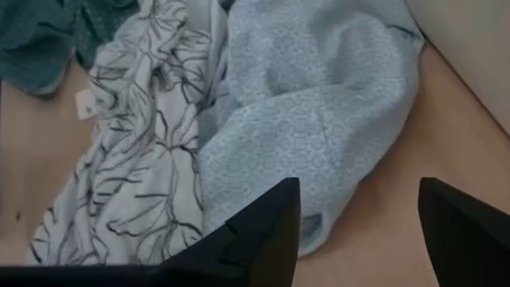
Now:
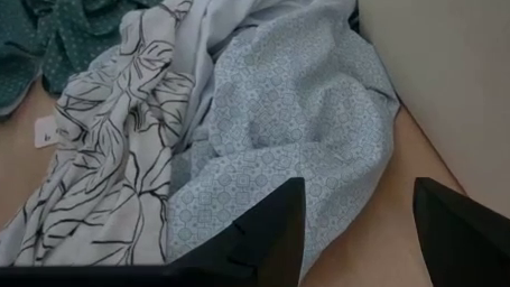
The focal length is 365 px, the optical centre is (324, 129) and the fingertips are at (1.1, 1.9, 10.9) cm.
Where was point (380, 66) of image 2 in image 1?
[401, 2]
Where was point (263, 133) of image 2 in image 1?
[282, 80]
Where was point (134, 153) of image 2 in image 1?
[161, 111]
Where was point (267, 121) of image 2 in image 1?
[284, 68]
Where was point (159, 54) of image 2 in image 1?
[174, 13]
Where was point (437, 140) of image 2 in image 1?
[466, 72]
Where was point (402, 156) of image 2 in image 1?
[430, 92]
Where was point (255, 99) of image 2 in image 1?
[270, 46]
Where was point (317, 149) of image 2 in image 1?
[338, 91]
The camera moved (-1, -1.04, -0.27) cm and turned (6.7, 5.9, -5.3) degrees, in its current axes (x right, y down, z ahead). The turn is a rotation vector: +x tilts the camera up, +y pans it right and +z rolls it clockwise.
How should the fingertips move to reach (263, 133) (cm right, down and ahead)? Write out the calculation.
In image 1: (282, 80)
Lens distortion: small
Corrected for the turn = (282, 80) rotated by (-6.7, -5.9, 5.3) degrees = (247, 117)
Disparity in x = 247 − 263 = -16 px
Pixels from centre = 247 − 324 = -77 px
Depth = (focal length × move right − pixels from centre × move ahead) ÷ disparity = (365 × (-1) − (-77) × (-0.27)) ÷ (-16) = (-365 − 20.79) ÷ (-16) = -385.79 ÷ (-16) = 24.1 cm
Right of the camera = (x − centre x) × depth ÷ focal length = (263 − 324) × 24.1 ÷ 365 = -4.0 cm
Down from the camera = (y − centre y) × depth ÷ focal length = (133 − 129) × 24.1 ÷ 365 = 0.3 cm
Offset = (right, down, depth) − fingertips = (-4.0, 0.3, 24.1) − (1.1, 1.9, 10.9) = (-5.1, -1.6, 13.2) cm
Between the fingers? no
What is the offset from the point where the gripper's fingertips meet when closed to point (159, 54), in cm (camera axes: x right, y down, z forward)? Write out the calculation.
In image 1: (174, 13)
Lens distortion: small
Corrected for the turn = (174, 13) rotated by (-6.7, -5.9, 5.3) degrees = (144, 39)
Disparity in x = 144 − 159 = -15 px
Pixels from centre = 144 − 324 = -180 px
Depth = (focal length × move right − pixels from centre × move ahead) ÷ disparity = (365 × (-1) − (-180) × (-0.27)) ÷ (-15) = (-365 − 48.6) ÷ (-15) = -413.6 ÷ (-15) = 27.6 cm
Right of the camera = (x − centre x) × depth ÷ focal length = (159 − 324) × 27.6 ÷ 365 = -12.5 cm
Down from the camera = (y − centre y) × depth ÷ focal length = (54 − 129) × 27.6 ÷ 365 = -5.7 cm
Offset = (right, down, depth) − fingertips = (-12.5, -5.7, 27.6) − (1.1, 1.9, 10.9) = (-13.6, -7.6, 16.7) cm
Between the fingers? no
